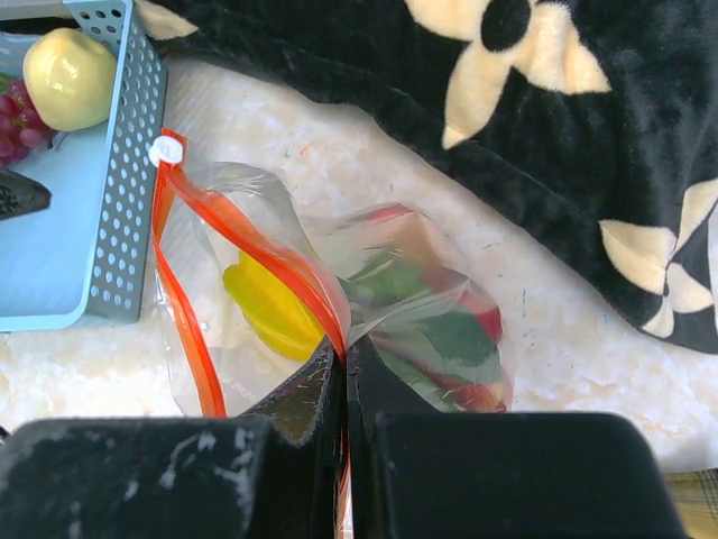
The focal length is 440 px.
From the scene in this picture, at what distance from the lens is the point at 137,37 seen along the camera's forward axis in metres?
0.38

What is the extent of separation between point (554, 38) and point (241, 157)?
0.925ft

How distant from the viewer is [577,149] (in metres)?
0.28

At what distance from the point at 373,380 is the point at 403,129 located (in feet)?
0.94

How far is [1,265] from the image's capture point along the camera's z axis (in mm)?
403

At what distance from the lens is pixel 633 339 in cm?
35.4

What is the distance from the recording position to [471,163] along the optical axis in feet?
1.08

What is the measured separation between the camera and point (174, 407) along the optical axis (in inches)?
14.30

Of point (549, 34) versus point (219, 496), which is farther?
point (549, 34)

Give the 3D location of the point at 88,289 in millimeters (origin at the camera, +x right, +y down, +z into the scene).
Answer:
(-191, 11, 307)

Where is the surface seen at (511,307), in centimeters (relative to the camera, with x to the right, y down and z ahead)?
(12.7, 2.8, 36.7)

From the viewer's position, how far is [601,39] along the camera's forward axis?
0.861 ft

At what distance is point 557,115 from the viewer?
0.28 metres

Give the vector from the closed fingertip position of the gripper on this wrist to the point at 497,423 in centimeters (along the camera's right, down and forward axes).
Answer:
(1.5, -0.8, -11.5)

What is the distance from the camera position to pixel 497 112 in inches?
11.82

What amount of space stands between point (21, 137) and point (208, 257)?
0.22 metres

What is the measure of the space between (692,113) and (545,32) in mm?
103

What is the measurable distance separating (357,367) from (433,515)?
74 mm

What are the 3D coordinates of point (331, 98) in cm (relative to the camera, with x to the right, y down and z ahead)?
(-2.3, -14.7, 36.8)

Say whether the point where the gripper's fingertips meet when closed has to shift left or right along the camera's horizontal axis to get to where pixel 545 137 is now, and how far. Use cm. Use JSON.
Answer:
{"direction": "right", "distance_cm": 12.7}

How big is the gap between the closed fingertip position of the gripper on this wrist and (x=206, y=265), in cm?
28.0

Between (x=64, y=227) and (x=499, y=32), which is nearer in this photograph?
(x=499, y=32)

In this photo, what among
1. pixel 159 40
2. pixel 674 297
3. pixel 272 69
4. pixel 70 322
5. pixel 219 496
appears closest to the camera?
pixel 219 496

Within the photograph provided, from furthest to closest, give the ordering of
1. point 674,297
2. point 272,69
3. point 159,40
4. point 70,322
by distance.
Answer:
point 159,40, point 272,69, point 674,297, point 70,322

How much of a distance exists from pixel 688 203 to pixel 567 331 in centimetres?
12.6

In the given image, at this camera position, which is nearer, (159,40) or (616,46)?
(616,46)

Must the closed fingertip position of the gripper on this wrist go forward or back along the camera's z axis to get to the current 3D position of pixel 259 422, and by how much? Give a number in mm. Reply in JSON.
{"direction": "back", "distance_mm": 115}
